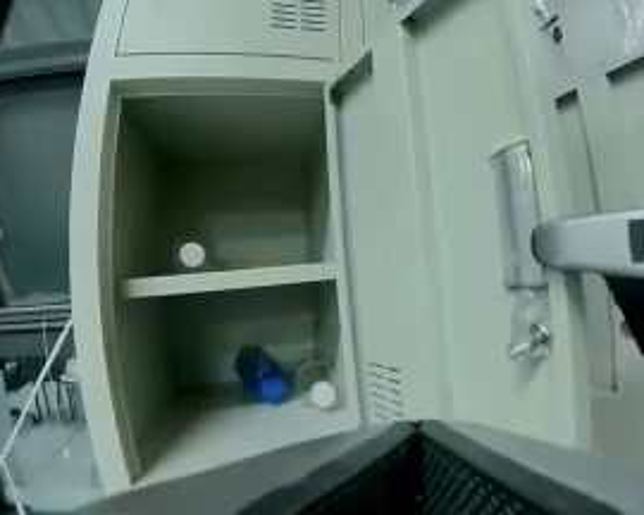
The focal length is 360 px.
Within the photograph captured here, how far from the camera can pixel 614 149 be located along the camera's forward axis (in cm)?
32.2

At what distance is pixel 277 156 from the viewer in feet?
2.316

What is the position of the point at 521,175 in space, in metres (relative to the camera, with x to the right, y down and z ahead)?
(0.110, -0.046, 0.177)

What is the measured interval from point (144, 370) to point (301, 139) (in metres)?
0.424

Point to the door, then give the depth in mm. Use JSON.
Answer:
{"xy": [456, 194], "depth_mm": 230}

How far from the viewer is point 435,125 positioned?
25.2 cm

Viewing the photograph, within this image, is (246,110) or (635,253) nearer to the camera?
(635,253)

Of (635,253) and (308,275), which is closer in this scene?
(635,253)

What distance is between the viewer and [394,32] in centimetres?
27.0

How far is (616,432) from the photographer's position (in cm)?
43.2

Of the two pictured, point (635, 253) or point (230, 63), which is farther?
point (230, 63)

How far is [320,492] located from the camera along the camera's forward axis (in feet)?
0.231

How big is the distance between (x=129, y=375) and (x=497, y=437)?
1.383 feet

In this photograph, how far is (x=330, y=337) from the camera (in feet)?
1.921

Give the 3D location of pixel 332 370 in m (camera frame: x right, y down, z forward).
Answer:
(0.014, 0.183, 0.575)

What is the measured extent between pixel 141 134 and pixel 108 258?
0.221m

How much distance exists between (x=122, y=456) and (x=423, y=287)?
0.338m

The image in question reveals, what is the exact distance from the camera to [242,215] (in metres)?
0.760
